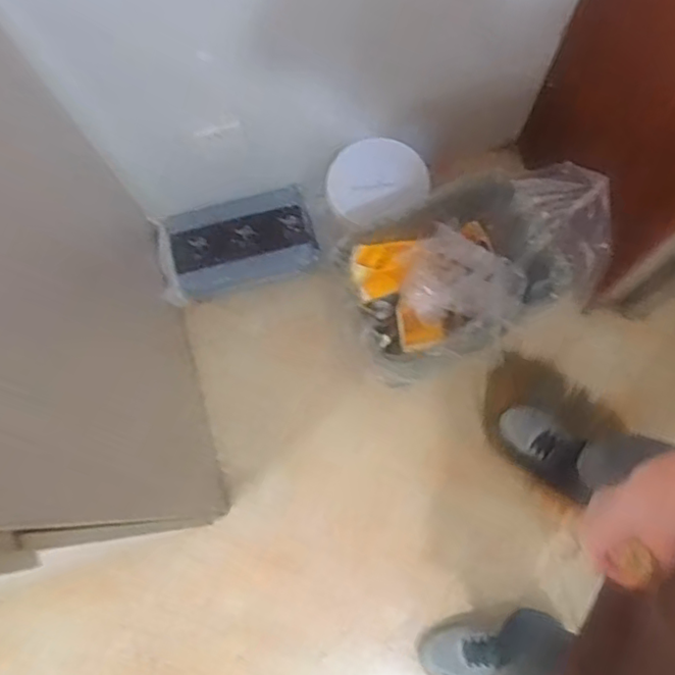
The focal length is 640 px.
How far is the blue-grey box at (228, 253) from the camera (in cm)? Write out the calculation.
Edges: (160, 265), (313, 225)
Physical size ≈ 33.5 cm
Size in pixels = sqrt((313 - 160)^2 + (265 - 225)^2) = 158 px
Depth = focal length * physical size / size in pixels = 640 * 33.5 / 158 = 135.7 cm
